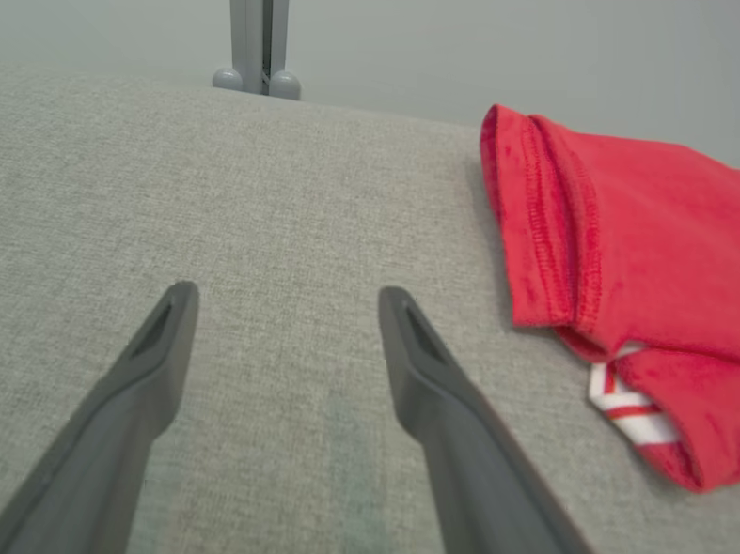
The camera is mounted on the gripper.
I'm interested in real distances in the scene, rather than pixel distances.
Prompt: Give me the direct distance from the point at column 228, row 455 to the point at column 534, row 337. A rough figure will do.
Response: Approx. 11 centimeters

Prompt: Using depth, how far is the point at column 531, row 245 from the point at column 722, row 445? A rough figure will do.
Response: Approx. 8 centimeters

Prompt: Looking at this photo, what's the depth of the point at column 722, row 445? A rough figure will do.
Response: Approx. 14 centimeters

Prompt: Is it more than 40 centimeters from the camera to the point at column 531, row 245? (Y/N)
Response: N

Prompt: Is the point at column 595, row 38 more distant from the camera than 90 centimeters? (Y/N)
Response: N

